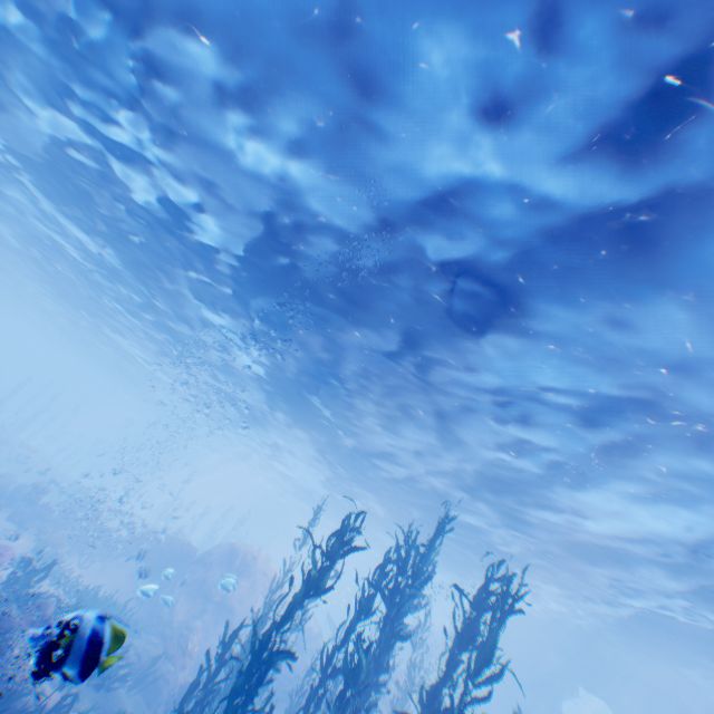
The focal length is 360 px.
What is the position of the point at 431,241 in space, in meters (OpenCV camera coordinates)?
(1.72, -2.68, 8.30)

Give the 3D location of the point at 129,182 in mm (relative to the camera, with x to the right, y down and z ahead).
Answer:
(-8063, -6201, 12680)

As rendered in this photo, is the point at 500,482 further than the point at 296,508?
No

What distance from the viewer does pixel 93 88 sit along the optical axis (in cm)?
1013

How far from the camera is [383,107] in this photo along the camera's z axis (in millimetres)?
6676

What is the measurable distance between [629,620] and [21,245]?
150ft

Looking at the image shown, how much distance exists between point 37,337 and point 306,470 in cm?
6031

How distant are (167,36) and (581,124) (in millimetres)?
8629

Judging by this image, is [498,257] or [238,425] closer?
[498,257]

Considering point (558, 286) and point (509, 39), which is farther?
point (558, 286)

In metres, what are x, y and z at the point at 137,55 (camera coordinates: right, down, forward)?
(-5.24, -7.22, 8.54)

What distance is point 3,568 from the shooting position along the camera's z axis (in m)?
13.4

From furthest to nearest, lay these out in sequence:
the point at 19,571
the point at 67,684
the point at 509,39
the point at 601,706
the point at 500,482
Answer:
the point at 601,706 → the point at 500,482 → the point at 19,571 → the point at 67,684 → the point at 509,39

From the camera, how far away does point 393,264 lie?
940cm

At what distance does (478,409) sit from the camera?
12.3 meters

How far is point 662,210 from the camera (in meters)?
5.73

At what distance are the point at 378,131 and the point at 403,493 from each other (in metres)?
21.5

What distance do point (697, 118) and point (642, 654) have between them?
3267cm

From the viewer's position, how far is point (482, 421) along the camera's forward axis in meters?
12.7

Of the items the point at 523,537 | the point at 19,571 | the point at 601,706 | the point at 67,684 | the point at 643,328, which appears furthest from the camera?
the point at 601,706

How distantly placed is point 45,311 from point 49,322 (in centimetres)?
520

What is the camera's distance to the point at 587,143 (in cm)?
558

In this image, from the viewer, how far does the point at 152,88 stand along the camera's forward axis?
9.07 metres
